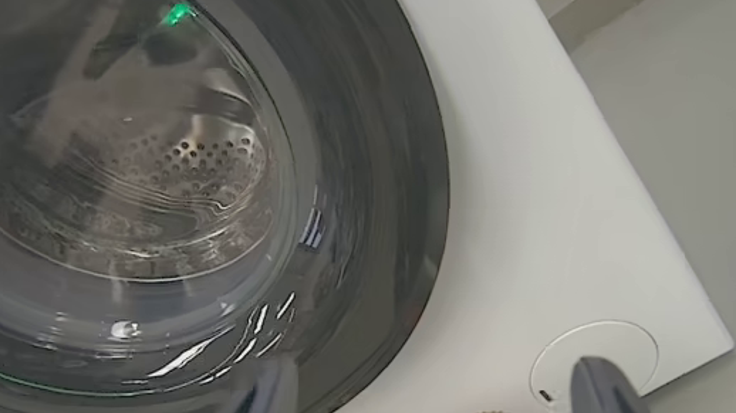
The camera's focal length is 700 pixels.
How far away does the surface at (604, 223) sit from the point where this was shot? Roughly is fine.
48 centimetres.
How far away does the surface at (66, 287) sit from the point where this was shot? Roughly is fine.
53 centimetres.
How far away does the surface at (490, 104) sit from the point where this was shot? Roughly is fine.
43 centimetres.
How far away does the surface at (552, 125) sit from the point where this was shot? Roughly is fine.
44 centimetres.
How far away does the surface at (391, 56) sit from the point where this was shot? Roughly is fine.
37 centimetres.
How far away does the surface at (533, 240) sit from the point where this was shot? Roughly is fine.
48 centimetres.
